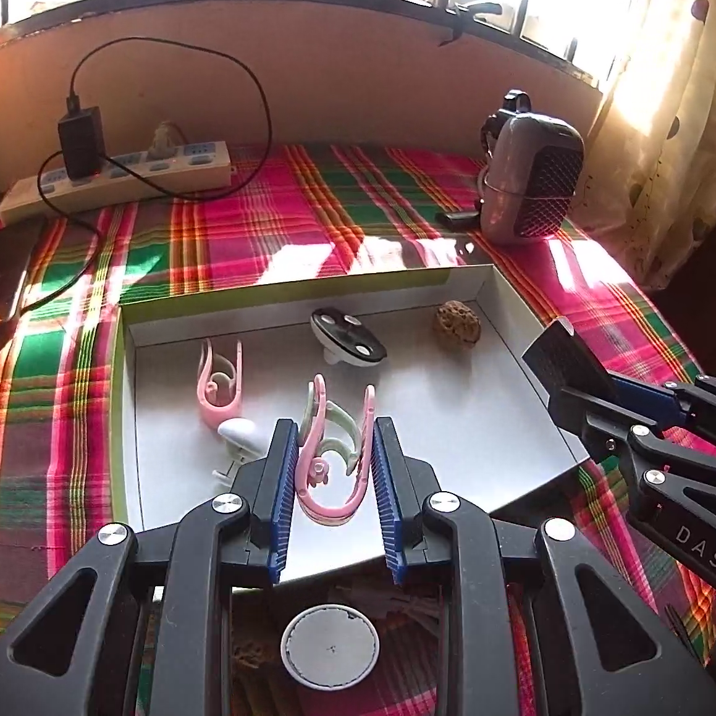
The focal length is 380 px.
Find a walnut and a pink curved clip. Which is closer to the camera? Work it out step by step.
Walnut: at (454, 324), depth: about 21.9 cm
Pink curved clip: at (220, 388), depth: about 18.2 cm
Comparison: 18.2 < 21.9
Closer to the camera: pink curved clip
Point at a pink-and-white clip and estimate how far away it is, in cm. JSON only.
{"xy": [313, 469], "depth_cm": 10.6}
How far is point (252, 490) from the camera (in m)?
0.082
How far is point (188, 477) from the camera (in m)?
0.159
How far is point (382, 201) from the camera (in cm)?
36.7
